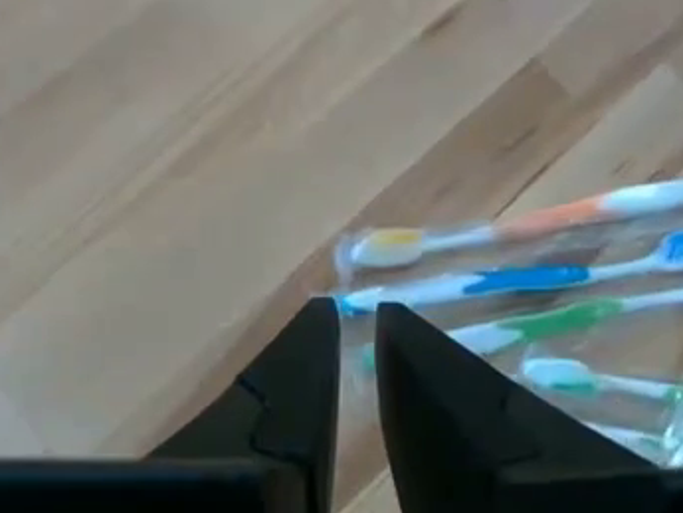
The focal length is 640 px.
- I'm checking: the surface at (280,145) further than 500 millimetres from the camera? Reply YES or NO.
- NO.
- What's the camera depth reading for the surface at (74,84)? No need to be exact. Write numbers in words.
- Two hundred seventy-three millimetres.
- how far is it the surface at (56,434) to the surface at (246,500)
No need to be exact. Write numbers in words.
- Two hundred fifty-four millimetres.
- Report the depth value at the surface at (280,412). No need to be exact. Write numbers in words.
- Sixty-eight millimetres.
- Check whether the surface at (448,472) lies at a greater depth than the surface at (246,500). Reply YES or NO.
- YES.
